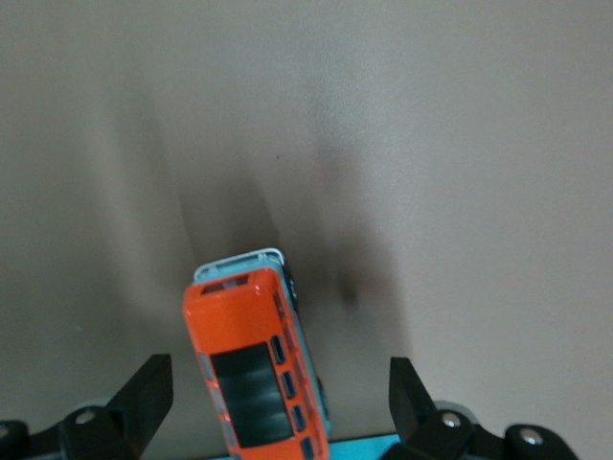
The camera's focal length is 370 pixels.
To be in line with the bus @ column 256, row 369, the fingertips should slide 1cm left.
